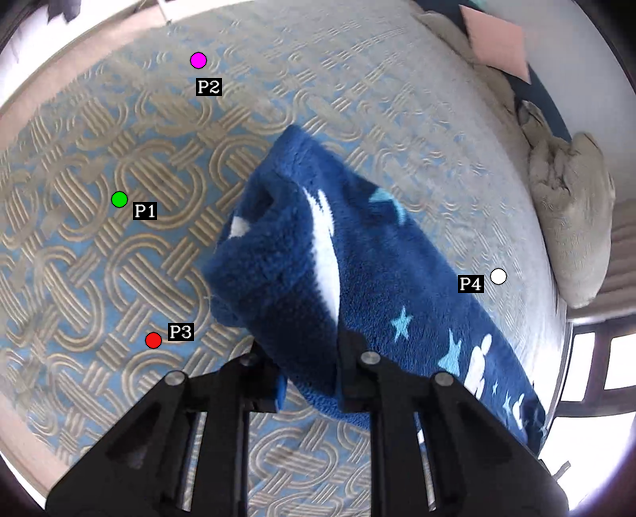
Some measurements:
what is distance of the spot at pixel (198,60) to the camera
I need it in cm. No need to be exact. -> In camera coordinates, the spot at pixel (198,60) has a depth of 20 centimeters.
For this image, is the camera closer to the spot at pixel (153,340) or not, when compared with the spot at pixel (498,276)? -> Yes
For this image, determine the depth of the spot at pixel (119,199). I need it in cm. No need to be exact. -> From the lens, the spot at pixel (119,199) is about 15 centimeters away.
